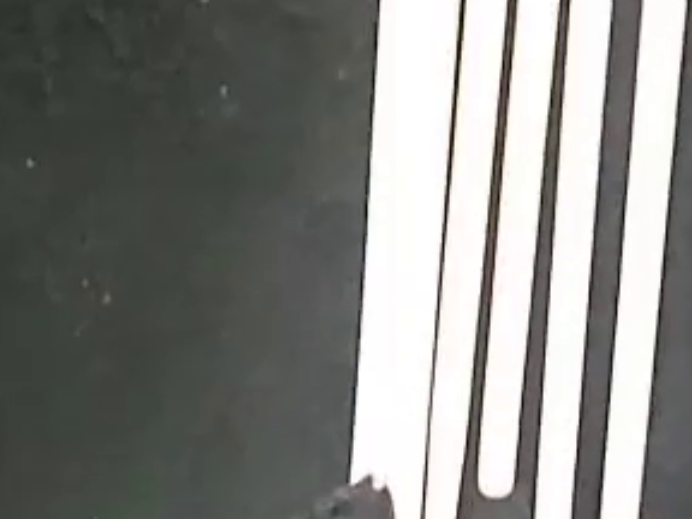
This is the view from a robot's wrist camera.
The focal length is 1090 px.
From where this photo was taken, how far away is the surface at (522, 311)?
0.164 metres
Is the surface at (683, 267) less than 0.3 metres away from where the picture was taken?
yes
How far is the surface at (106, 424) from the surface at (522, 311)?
0.066 metres
